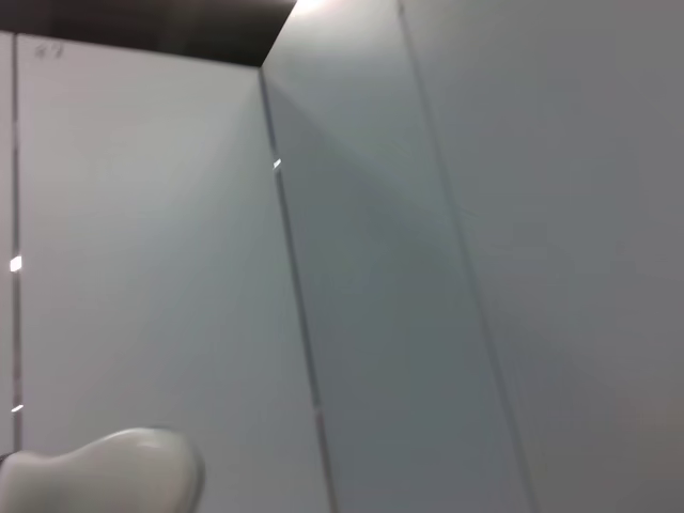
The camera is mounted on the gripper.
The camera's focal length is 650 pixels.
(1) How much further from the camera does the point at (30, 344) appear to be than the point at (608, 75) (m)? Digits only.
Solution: 0.296
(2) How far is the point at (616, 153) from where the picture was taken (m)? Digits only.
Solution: 0.534
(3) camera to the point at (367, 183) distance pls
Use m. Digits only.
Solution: 0.869
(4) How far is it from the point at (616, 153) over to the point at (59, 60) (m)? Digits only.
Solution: 0.870
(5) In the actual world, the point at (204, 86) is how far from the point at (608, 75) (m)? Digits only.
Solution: 0.772
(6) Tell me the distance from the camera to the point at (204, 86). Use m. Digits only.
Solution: 1.138
